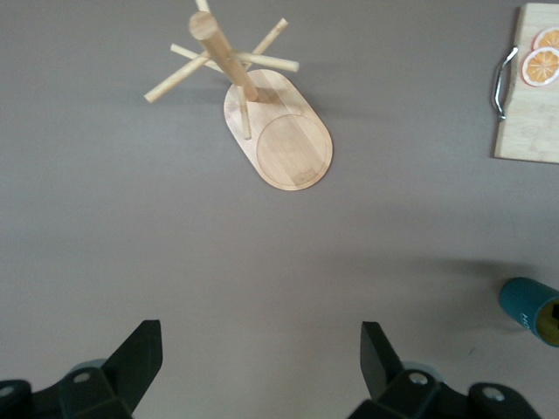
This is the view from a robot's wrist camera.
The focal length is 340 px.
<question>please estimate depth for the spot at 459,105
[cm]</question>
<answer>56.5</answer>
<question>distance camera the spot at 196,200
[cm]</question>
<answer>61.2</answer>
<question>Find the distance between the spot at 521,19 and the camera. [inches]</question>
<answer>21.0</answer>
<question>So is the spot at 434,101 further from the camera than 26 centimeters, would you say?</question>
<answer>yep</answer>
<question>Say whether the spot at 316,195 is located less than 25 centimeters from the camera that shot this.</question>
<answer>nope</answer>
